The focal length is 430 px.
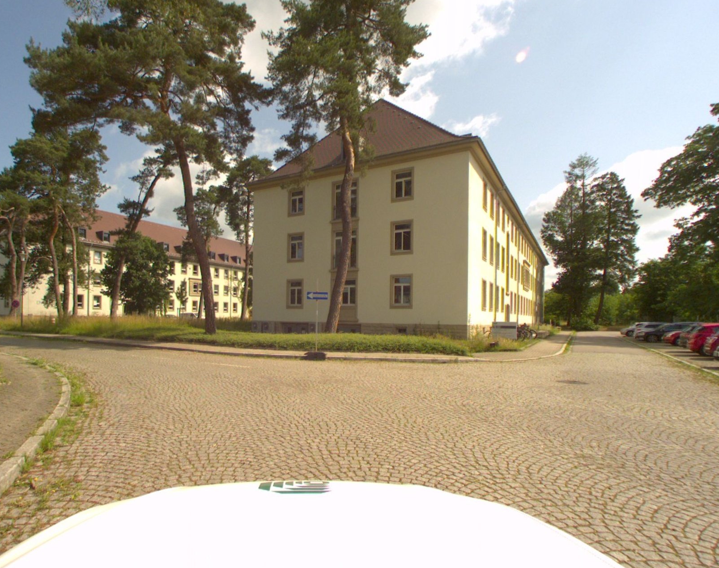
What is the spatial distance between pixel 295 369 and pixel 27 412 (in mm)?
7212

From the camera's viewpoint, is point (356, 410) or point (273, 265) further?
point (273, 265)

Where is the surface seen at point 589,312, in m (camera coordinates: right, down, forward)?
(38.74, 5.23, 82.56)

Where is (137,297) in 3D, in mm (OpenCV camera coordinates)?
(-30550, 1710, 55492)

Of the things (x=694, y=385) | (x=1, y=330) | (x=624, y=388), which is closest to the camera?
(x=624, y=388)

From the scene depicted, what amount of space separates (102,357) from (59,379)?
6.01 m

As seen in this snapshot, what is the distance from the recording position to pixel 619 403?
28.4ft

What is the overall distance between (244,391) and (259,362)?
5.16 meters

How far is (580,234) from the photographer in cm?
7707

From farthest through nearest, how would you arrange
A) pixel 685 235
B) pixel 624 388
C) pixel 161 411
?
1. pixel 685 235
2. pixel 624 388
3. pixel 161 411

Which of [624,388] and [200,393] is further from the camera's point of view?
[624,388]

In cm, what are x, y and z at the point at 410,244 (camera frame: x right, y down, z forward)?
(372, -302, 3608)

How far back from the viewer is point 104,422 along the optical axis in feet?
18.5

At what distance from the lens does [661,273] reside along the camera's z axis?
80.9 m

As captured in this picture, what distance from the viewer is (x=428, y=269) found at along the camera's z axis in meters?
28.9

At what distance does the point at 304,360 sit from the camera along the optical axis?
50.2 ft

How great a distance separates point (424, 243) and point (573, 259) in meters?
57.1

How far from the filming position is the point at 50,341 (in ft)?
68.4

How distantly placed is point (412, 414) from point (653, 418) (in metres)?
3.67

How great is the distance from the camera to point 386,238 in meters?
30.3

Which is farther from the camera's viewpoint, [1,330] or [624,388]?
[1,330]

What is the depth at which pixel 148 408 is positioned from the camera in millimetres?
6464

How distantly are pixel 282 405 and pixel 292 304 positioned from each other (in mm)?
26304
